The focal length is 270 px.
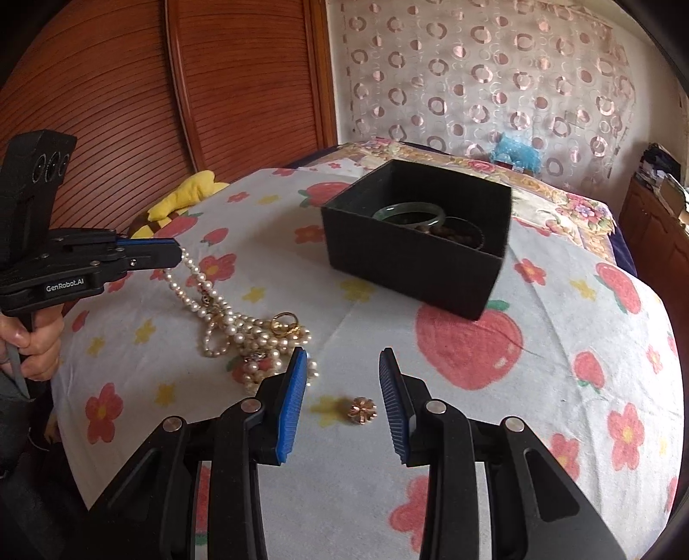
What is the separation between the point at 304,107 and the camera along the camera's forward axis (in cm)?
104.5

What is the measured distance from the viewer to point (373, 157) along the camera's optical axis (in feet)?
3.696

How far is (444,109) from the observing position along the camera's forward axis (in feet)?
4.962

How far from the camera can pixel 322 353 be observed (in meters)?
0.164

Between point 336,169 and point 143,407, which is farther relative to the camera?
point 336,169

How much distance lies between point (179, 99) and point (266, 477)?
38.07 inches

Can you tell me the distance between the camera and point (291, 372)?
98mm

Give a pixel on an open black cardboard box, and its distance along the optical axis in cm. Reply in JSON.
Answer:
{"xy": [414, 263], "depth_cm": 16.7}

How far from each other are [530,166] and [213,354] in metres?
2.028

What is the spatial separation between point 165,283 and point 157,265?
9.3 cm

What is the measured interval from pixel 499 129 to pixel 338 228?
1.993 metres

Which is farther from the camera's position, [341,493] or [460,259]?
[460,259]

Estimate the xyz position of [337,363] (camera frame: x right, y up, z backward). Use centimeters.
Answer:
(-0.3, -4.4, -15.8)

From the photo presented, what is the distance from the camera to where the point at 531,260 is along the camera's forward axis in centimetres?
20.9

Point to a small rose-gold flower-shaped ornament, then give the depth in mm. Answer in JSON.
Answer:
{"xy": [362, 410], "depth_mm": 132}

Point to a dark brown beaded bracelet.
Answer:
(457, 235)

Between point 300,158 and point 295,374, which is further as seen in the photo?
point 300,158

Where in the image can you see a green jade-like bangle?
[407, 212]

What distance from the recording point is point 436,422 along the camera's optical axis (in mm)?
70

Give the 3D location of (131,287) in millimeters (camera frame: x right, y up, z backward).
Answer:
(-243, 3, -232)

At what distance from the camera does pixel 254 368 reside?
152 mm

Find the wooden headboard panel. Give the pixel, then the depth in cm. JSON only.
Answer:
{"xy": [241, 78], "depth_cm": 70.7}
